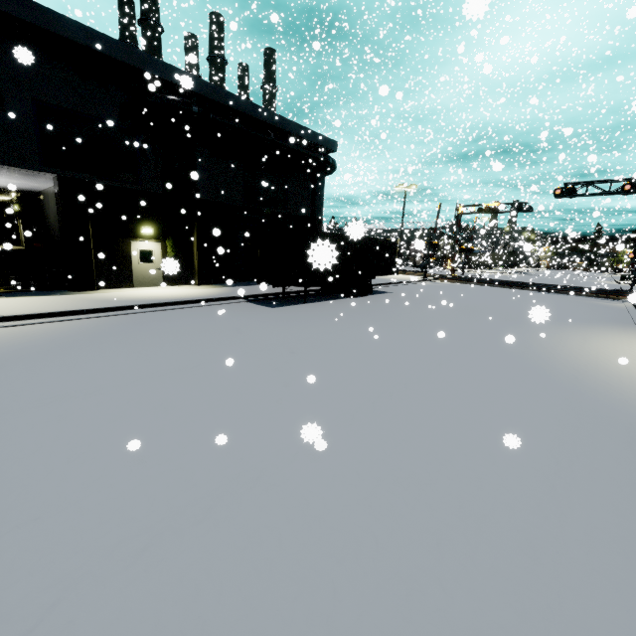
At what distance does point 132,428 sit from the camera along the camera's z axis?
4648 mm

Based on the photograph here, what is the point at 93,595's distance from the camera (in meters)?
2.46

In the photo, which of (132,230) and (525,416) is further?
(132,230)

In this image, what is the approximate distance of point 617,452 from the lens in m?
4.66

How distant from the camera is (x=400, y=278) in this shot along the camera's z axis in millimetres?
31859

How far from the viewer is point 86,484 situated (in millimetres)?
3551

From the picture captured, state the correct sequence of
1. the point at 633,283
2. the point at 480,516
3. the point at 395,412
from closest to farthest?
1. the point at 480,516
2. the point at 395,412
3. the point at 633,283

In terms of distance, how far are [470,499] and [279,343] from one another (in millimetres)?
6383

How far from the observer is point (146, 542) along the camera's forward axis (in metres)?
2.91

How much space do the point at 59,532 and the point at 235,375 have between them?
3.92 metres

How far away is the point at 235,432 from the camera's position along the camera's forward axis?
467 cm

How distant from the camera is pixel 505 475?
13.3 feet

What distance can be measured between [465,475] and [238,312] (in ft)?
35.2

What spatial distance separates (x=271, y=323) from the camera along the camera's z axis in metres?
11.6

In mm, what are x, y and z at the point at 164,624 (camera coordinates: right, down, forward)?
(-1107, 2211, 2293)

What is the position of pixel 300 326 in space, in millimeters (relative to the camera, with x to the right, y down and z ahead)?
(-620, 301, 11328)

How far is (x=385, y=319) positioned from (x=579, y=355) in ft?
20.9

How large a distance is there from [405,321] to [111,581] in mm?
11917

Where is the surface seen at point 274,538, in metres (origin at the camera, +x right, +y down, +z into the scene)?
(-0.41, 2.08, 3.01)

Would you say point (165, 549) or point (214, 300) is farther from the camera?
point (214, 300)

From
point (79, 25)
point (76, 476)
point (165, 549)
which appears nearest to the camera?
point (165, 549)

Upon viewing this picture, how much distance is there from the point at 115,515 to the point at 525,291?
32365 mm

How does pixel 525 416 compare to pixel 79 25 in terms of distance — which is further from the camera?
pixel 79 25
